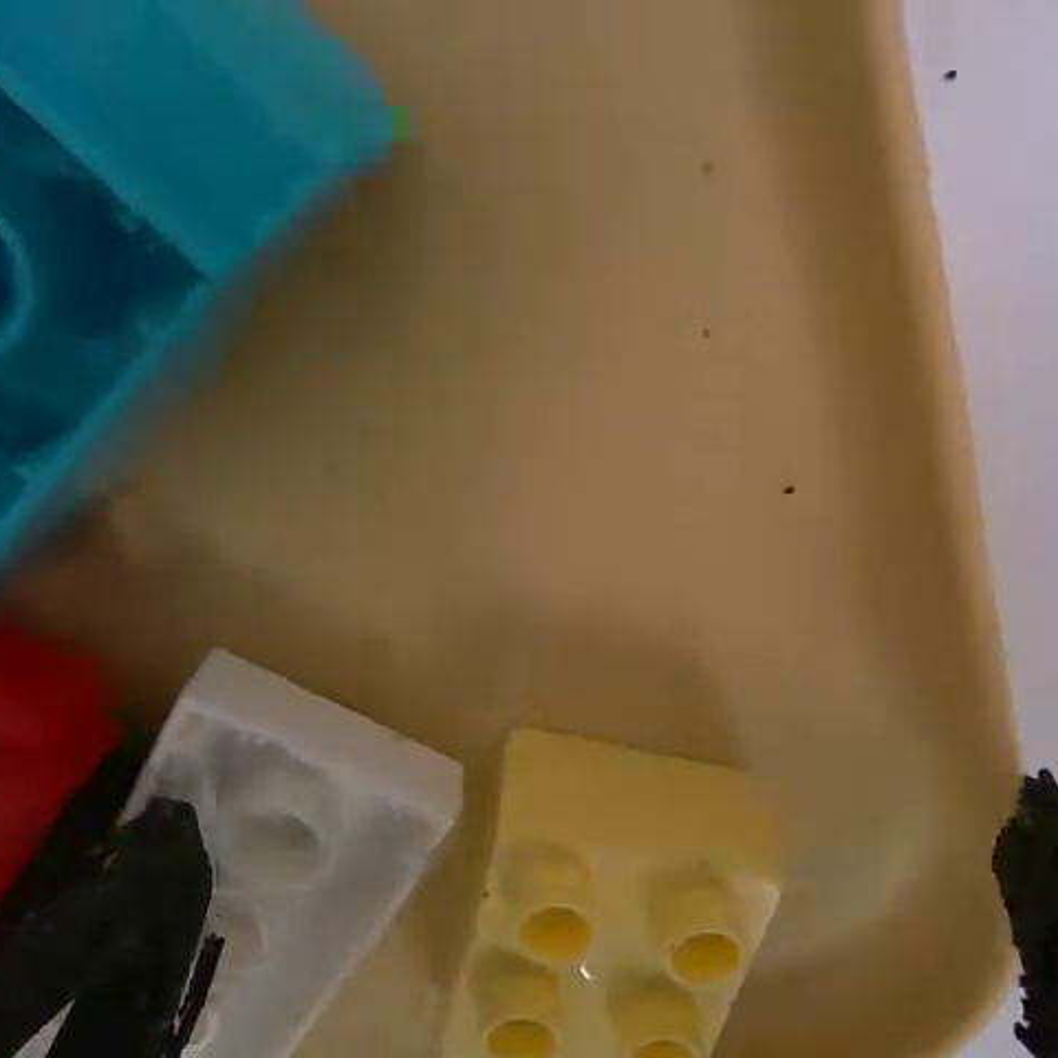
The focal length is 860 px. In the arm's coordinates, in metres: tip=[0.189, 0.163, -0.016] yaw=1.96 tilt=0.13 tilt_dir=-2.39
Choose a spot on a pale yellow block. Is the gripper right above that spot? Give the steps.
Pale yellow block: pixel (627, 893)
Going straight down, the gripper lands at: (591, 849)
Offset right in the image ≈ 0.004 m
Offset up in the image ≈ -0.006 m
Image right, in the arm's axes = (cos(yaw), sin(yaw)) = (cos(1.96), sin(1.96)) = (-0.379, 0.925)
Image up, in the arm's axes = (-sin(yaw), cos(yaw)) = (-0.925, -0.379)
Move = offset right × image right + offset up × image up = 0.004 × (-0.379, 0.925) + (-0.006) × (-0.925, -0.379) = (0.004, 0.006) m
Target = tip + move = (0.189, 0.163) + (0.004, 0.006) = (0.193, 0.169) m
Distance to move = √(0.004² + 0.006²) = 0.007 m
Lined up (within 0.02 m)? 0.007 < 0.02, so yes
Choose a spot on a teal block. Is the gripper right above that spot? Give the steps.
Teal block: pixel (84, 219)
Going straight down, the gripper lands at: (591, 849)
Offset right in the image ≈ -0.039 m
Offset up in the image ≈ 0.066 m
Image right, in the arm's axes = (cos(yaw), sin(yaw)) = (cos(1.96), sin(1.96)) = (-0.379, 0.925)
Image up, in the arm's axes = (-sin(yaw), cos(yaw)) = (-0.925, -0.379)
Move = offset right × image right + offset up × image up = -0.039 × (-0.379, 0.925) + 0.066 × (-0.925, -0.379) = (-0.046, -0.061) m
Target = tip + move = (0.189, 0.163) + (-0.046, -0.061) = (0.143, 0.102) m
Distance to move = √((-0.046)² + (-0.061)²) = 0.076 m
Lined up (within 0.02 m)? 0.076 ≥ 0.02, so no
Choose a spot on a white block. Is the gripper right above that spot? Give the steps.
White block: pixel (283, 847)
Going straight down, the gripper lands at: (591, 849)
Offset right in the image ≈ -0.035 m
Offset up in the image ≈ 0.000 m
Image right, in the arm's axes = (cos(yaw), sin(yaw)) = (cos(1.96), sin(1.96)) = (-0.379, 0.925)
Image up, in the arm's axes = (-sin(yaw), cos(yaw)) = (-0.925, -0.379)
Move = offset right × image right + offset up × image up = -0.035 × (-0.379, 0.925) + 0.000 × (-0.925, -0.379) = (0.013, -0.032) m
Target = tip + move = (0.189, 0.163) + (0.013, -0.032) = (0.202, 0.131) m
Distance to move = √(0.013² + (-0.032)²) = 0.035 m
Lined up (within 0.02 m)? 0.035 ≥ 0.02, so no
